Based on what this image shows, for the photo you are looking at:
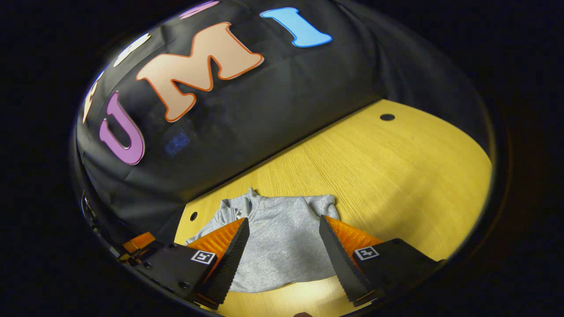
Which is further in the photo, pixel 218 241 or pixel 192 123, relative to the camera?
pixel 192 123

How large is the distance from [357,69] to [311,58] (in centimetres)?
17.3

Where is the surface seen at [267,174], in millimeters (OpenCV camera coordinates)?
(-50, 48, 472)

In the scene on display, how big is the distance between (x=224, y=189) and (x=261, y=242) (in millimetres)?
341

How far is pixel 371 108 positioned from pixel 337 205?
0.505 m

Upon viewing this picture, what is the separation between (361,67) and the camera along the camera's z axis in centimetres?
33.4

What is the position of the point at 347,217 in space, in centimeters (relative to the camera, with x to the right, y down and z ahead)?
(12.3, 11.8, 22.7)

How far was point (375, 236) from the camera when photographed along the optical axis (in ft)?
0.548

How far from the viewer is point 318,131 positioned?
20.86 inches

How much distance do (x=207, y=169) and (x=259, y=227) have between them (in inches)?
11.92

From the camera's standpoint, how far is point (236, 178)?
0.542 meters

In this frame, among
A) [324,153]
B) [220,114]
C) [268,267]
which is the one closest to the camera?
[268,267]

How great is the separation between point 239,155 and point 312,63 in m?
0.412

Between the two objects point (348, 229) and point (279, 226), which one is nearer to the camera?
point (348, 229)

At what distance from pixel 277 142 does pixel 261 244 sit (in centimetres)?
34.7

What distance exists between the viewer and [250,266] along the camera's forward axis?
0.192 metres

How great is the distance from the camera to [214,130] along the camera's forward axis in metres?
0.381

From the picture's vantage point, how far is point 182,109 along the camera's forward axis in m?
0.312

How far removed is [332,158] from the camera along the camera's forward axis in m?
0.380

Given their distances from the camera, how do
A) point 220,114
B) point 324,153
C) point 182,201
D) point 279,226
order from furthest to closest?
point 182,201
point 324,153
point 220,114
point 279,226

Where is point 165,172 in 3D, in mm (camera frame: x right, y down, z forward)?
(-431, 45, 389)

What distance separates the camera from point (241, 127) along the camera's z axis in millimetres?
396

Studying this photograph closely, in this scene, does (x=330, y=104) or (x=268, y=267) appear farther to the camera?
(x=330, y=104)
